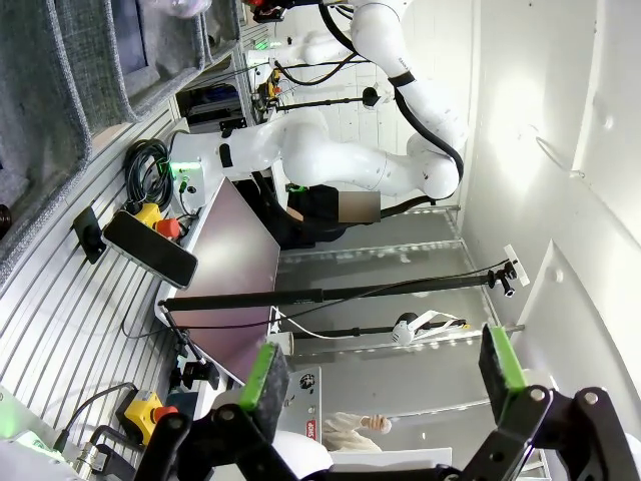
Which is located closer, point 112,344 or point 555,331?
point 112,344

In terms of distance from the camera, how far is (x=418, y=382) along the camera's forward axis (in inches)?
111.42

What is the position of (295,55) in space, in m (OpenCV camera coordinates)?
(-0.138, -1.045, 1.795)

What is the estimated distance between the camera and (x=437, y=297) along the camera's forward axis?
328.9 centimetres

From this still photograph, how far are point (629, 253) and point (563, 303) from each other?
0.800 m

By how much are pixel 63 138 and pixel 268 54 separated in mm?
1735

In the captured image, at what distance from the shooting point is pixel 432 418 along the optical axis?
2.598 meters

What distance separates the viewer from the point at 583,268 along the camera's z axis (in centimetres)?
185.4

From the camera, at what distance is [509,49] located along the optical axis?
2383 mm

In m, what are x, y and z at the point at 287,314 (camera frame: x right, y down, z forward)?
(-0.303, 0.618, 3.259)

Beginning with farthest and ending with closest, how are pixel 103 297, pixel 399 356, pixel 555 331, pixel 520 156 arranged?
pixel 399 356 → pixel 520 156 → pixel 555 331 → pixel 103 297

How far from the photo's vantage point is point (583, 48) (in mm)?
1493

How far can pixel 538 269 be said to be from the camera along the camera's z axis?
243.0cm

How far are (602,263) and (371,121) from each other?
257.7 cm

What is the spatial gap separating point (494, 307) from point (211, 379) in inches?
120.62

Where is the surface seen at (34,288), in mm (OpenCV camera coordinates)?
(-393, 57, 384)

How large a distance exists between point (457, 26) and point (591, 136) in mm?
1879

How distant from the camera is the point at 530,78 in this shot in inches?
86.36

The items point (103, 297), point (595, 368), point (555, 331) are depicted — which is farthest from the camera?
point (555, 331)

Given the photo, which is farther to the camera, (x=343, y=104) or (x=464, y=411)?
(x=343, y=104)

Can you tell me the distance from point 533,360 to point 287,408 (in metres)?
2.433

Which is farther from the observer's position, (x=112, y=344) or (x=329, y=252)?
(x=329, y=252)

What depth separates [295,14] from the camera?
284.5cm
